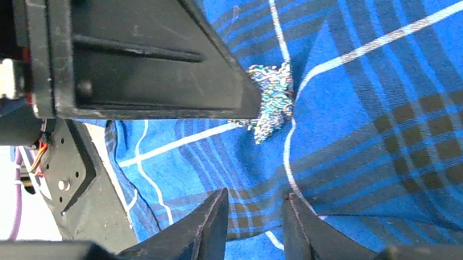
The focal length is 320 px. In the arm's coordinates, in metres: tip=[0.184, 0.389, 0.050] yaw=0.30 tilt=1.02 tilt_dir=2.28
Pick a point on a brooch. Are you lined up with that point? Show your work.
Brooch: at (270, 101)
Going straight down, the gripper lands at: (277, 195)
Gap right in the image ≈ 0.005 m, after correcting for the viewing angle (in raw pixels, the point is left of the landing spot)
Gap up in the image ≈ 0.048 m
Image right, in the arm's axes = (cos(yaw), sin(yaw)) = (cos(0.30), sin(0.30)) = (0.955, 0.296)
Image up, in the arm's axes = (-sin(yaw), cos(yaw)) = (-0.296, 0.955)
Move = gap right × image right + gap up × image up = 0.005 × (0.955, 0.296) + 0.048 × (-0.296, 0.955) = (-0.009, 0.047) m
Goal = tip + move = (0.184, 0.389) + (-0.009, 0.047) = (0.175, 0.436) m
Distance to move = √((-0.009)² + 0.047²) = 0.048 m
Lined up (within 0.02 m)? 0.048 ≥ 0.02, so no
